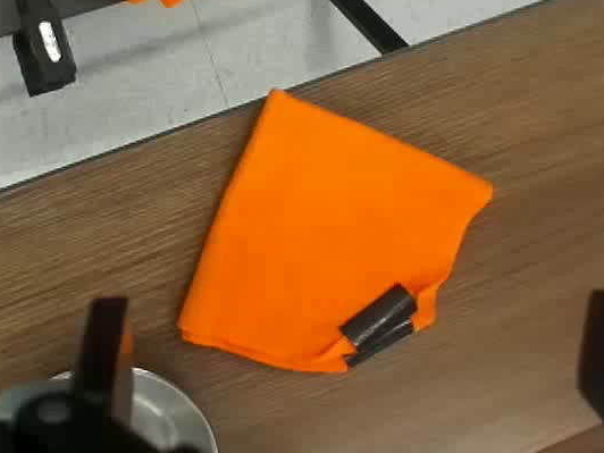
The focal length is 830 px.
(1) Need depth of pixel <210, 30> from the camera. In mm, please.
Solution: 1148 mm, roughly.
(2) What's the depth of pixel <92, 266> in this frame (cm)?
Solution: I'd estimate 46 cm.
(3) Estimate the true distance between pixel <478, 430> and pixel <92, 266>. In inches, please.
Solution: Estimated: 11 in.
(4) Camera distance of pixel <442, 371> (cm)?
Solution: 54 cm or so.
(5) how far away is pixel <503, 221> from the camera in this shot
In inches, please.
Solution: I'd estimate 21 in.
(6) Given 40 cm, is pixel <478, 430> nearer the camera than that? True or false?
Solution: false
